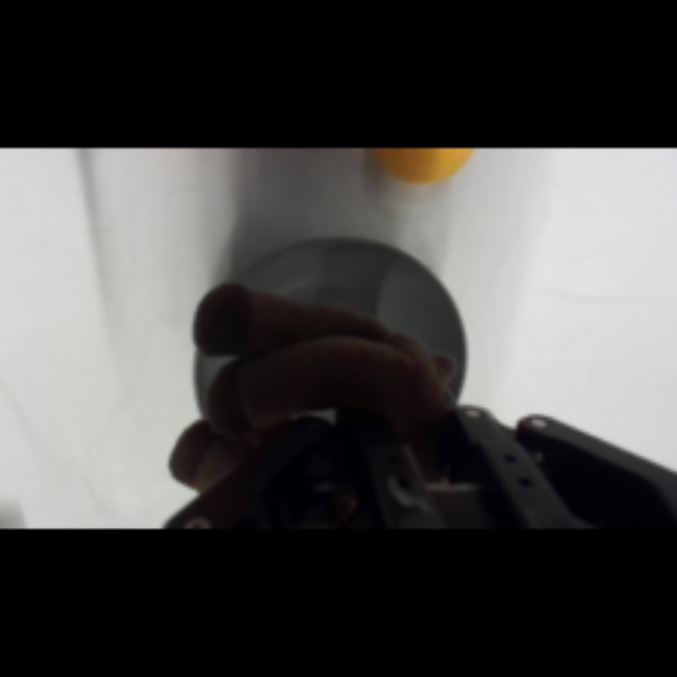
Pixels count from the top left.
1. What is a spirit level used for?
It is used to check whether a surface is perfectly horizontal or vertical.
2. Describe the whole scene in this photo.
A black gripper reaches in from the bottom with a brown object that has rounded, dark-tipped parts. Below it is a round grey dish on a pale cloth-like surface. A rounded yellow-orange object is partly visible at the top edge.
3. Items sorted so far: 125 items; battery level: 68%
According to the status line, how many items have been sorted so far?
125 items
4. Estimate the distance from the camera to the grey bowl @ (409, 294). Report lengths in mm. A rough figure will do.
Somewhere near 236 mm.
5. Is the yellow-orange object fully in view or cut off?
It is cut off by the top edge of the picture.
6. Relative to the camera, is the spot at pixel (575, 394) farther off than the spot at pixel (409, 276)?
yes
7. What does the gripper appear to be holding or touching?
It appears to be holding a soft-looking brown object with several rounded, finger-like parts.
